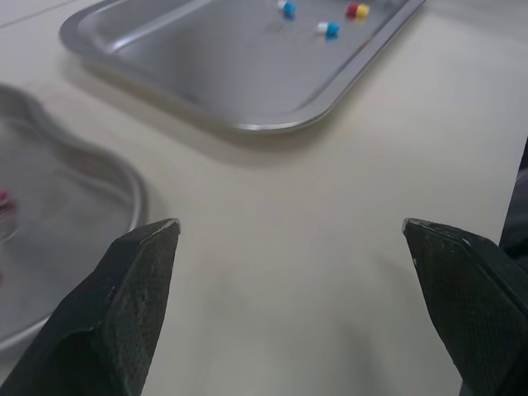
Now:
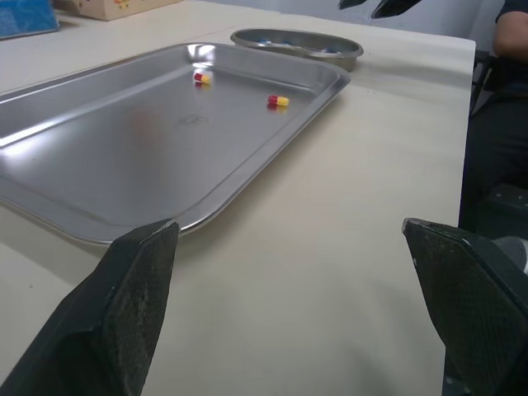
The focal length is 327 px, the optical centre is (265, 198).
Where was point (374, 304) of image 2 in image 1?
[439, 195]
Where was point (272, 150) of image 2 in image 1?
[362, 62]
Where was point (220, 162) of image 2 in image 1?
[308, 70]
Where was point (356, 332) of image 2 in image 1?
[422, 213]
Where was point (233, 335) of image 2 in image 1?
[331, 205]
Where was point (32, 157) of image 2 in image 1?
[147, 58]
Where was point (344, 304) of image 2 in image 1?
[414, 194]
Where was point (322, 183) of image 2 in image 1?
[400, 96]
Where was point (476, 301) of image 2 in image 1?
on the gripper
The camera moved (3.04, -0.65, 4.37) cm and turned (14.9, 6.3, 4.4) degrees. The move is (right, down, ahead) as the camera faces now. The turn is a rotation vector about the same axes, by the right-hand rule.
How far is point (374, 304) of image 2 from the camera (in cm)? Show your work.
Match in image 1: (439, 195)
Lens distortion: small
Without the rotation = (439, 195) rotated by (-14.9, -6.3, -4.4) degrees = (401, 268)
Parallax in y = 268 - 304 = -36 px
Pixels from centre = 268 - 198 = 70 px
Depth = (focal length * move down - pixels from centre * move ahead) / parallax = (327 * (-0.65) - 70 * 4.37) / (-36) = (-212.55 - 305.9) / (-36) = -518.45 / (-36) = 14.4 cm
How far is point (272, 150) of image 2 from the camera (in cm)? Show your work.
Match in image 1: (362, 62)
Lens distortion: small
Without the rotation = (362, 62) rotated by (-14.9, -6.3, -4.4) degrees = (312, 151)
Parallax in x = 312 - 272 = 40 px
Pixels from centre = 312 - 265 = 47 px
Depth = (focal length * move right - pixels from centre * move ahead) / parallax = (327 * 3.04 - 47 * 4.37) / 40 = (994.08 - 205.39) / 40 = 788.69 / 40 = 19.7 cm
